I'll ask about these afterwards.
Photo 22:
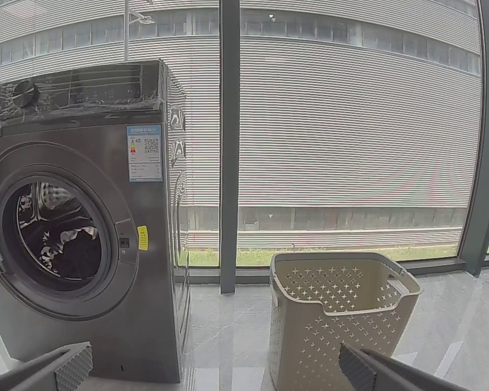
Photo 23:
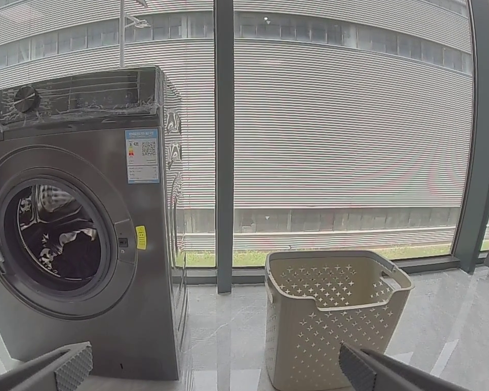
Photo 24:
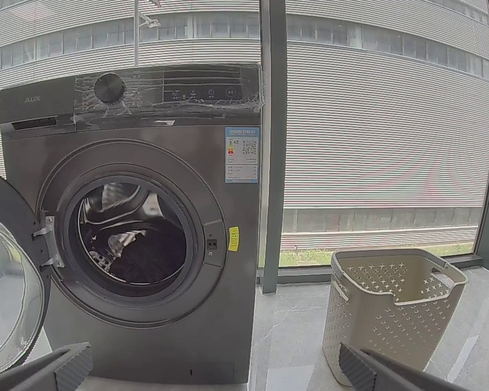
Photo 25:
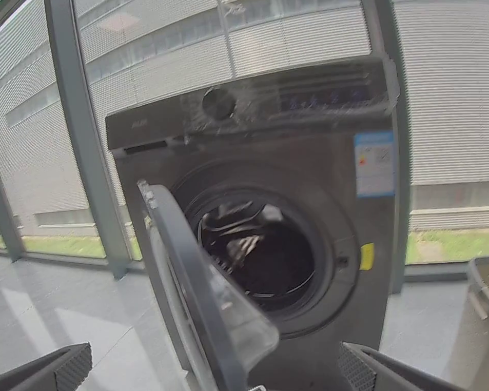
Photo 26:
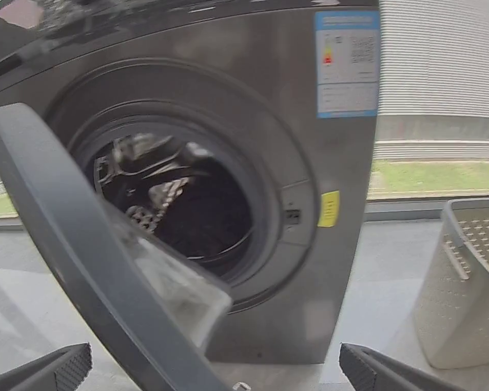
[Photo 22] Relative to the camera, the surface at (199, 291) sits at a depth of 1.14 m.
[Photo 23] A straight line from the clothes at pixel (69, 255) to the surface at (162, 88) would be 0.48 m long.
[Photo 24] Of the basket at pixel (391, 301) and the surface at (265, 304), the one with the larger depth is the surface at (265, 304).
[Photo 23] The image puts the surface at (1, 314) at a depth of 0.54 m.
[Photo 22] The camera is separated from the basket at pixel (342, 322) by 0.56 m.
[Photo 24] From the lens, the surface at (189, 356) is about 0.62 m away.
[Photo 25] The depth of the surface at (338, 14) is 0.91 m.
